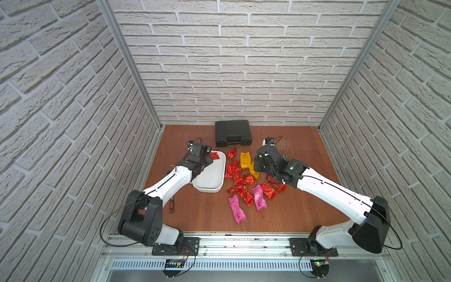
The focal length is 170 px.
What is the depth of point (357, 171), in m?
0.910
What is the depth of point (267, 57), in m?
0.893
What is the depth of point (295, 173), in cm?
52.7
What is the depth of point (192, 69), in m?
0.945
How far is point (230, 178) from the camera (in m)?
0.958
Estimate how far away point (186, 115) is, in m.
1.207
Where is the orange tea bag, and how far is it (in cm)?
(244, 157), 102.6 cm
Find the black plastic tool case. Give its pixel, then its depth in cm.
(227, 132), 117.7 cm
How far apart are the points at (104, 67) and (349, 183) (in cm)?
136.6
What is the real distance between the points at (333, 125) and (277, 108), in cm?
38.8
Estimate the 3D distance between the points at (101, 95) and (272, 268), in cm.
101.3
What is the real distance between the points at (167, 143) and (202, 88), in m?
0.430
